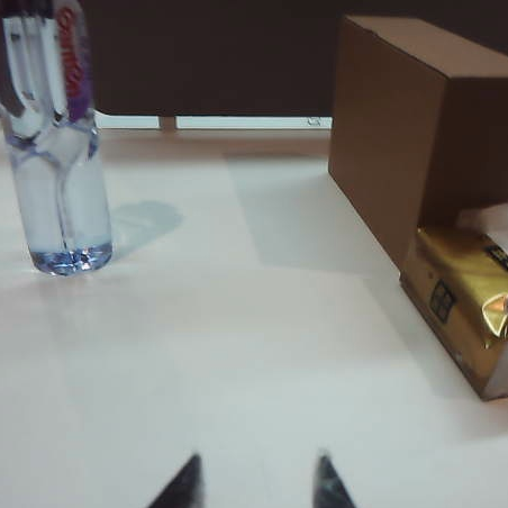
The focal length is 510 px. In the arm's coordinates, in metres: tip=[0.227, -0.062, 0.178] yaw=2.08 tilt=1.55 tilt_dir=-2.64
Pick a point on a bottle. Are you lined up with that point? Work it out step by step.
Bottle: pixel (34, 38)
Spot straight below the gripper: below the image
Gap right in the image: about -0.163 m
Gap up in the image: about 0.276 m
Image right, in the arm's axes = (cos(yaw), sin(yaw)) = (cos(2.08), sin(2.08)) = (-0.487, 0.873)
Image up, in the arm's axes = (-sin(yaw), cos(yaw)) = (-0.873, -0.487)
Move = gap right * image right + gap up * image up = -0.163 * (-0.487, 0.873) + 0.276 * (-0.873, -0.487) = (-0.162, -0.277) m
New position = tip + move = (0.227, -0.062) + (-0.162, -0.277) = (0.065, -0.339) m
Length of the move = sqrt((-0.162)^2 + (-0.277)^2) = 0.321 m
Lined up (within 0.02 m)? 0.321 >= 0.02, so no
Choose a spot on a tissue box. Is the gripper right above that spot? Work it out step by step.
Tissue box: pixel (506, 332)
Spot straight below the gripper: below the image
Gap right in the image: about 0.138 m
Gap up in the image: about 0.196 m
Image right, in the arm's axes = (cos(yaw), sin(yaw)) = (cos(2.08), sin(2.08)) = (-0.487, 0.873)
Image up, in the arm's axes = (-sin(yaw), cos(yaw)) = (-0.873, -0.487)
Move = gap right * image right + gap up * image up = 0.138 * (-0.487, 0.873) + 0.196 * (-0.873, -0.487) = (-0.238, 0.025) m
New position = tip + move = (0.227, -0.062) + (-0.238, 0.025) = (-0.011, -0.037) m
Length of the move = sqrt((-0.238)^2 + 0.025^2) = 0.239 m
Lined up (within 0.02 m)? 0.239 >= 0.02, so no
